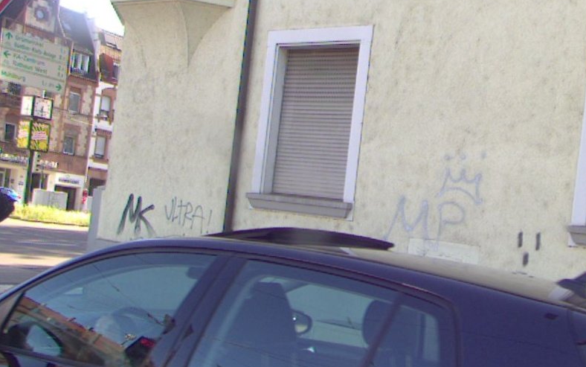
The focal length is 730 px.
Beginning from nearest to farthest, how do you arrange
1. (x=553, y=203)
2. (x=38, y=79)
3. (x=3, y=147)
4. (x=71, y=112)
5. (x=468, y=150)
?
(x=553, y=203), (x=468, y=150), (x=38, y=79), (x=3, y=147), (x=71, y=112)

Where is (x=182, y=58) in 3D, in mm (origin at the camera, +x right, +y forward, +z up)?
(-1407, 10097, 1561)

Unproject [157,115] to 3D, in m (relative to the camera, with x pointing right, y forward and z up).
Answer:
(-1.79, 10.36, 0.86)

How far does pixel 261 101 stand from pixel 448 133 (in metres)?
2.63

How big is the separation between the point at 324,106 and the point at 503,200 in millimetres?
2613

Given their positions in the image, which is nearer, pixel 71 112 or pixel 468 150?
pixel 468 150

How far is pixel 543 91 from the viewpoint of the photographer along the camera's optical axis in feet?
22.5

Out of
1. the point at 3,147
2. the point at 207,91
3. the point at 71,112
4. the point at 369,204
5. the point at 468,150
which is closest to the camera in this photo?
the point at 468,150

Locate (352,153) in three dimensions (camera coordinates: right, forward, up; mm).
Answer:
(685, 8206, 321)

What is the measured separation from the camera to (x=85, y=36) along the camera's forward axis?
7257 cm

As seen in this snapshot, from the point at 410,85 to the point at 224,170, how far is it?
2.78m

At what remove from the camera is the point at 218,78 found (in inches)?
380

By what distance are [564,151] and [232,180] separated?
13.5ft

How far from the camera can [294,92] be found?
9.04 m

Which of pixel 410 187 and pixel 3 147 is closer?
pixel 410 187

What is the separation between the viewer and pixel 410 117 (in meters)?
7.80

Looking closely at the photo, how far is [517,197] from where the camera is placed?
273 inches

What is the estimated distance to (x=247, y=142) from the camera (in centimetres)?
923

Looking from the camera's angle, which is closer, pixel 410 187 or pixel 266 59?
pixel 410 187

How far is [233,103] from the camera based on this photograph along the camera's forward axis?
9.47m

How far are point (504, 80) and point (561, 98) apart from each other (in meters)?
0.65

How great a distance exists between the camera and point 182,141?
9.98 metres

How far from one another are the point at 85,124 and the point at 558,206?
6652cm
